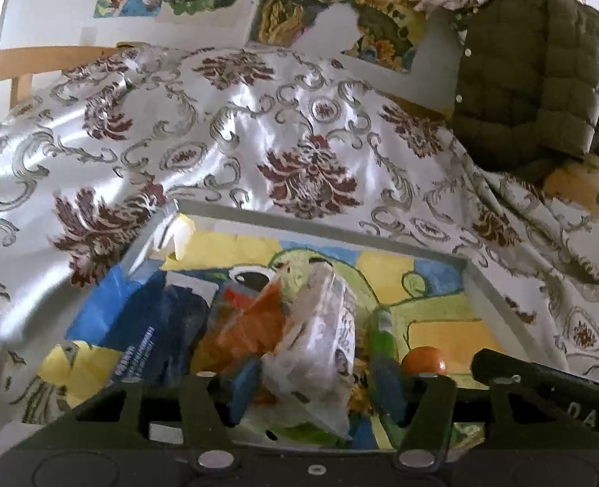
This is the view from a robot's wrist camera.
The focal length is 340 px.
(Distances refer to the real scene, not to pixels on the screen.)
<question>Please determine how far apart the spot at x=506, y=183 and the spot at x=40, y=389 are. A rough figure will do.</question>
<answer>31 in</answer>
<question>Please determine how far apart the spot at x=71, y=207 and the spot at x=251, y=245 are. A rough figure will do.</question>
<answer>7 in</answer>
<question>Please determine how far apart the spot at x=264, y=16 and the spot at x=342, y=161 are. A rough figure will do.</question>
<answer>27 in</answer>
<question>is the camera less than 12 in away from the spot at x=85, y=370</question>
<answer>Yep</answer>
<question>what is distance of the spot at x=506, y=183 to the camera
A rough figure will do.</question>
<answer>25 in</answer>
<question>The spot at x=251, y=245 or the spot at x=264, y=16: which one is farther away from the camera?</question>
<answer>The spot at x=264, y=16</answer>
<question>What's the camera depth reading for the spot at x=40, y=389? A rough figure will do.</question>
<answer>6 in</answer>
